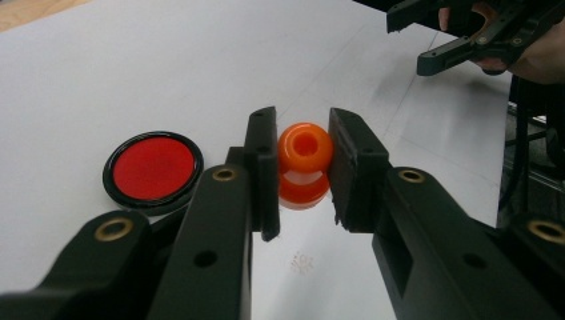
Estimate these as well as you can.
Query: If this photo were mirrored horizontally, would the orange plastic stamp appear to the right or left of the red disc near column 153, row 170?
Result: Left
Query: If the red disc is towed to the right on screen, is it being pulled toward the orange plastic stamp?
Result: Yes
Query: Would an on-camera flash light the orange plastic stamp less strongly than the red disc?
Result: No
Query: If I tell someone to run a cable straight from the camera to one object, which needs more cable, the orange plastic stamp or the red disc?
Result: The red disc
